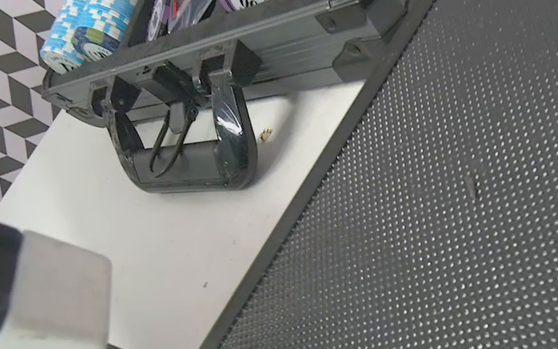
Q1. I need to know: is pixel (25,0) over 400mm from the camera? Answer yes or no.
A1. yes

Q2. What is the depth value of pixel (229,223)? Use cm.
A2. 27.2cm.

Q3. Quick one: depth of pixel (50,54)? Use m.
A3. Looks like 0.419m.

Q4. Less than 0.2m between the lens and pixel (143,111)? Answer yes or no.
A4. no

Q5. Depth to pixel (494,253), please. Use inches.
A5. The camera is 4.4in from pixel (494,253).

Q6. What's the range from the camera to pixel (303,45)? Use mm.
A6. Close to 250mm.

